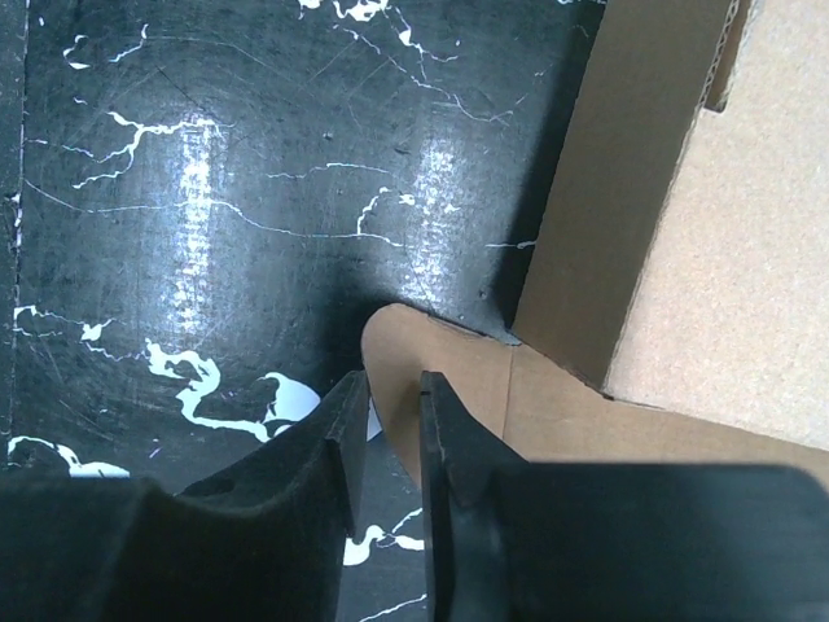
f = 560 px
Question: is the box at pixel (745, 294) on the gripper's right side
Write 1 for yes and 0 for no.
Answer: 1

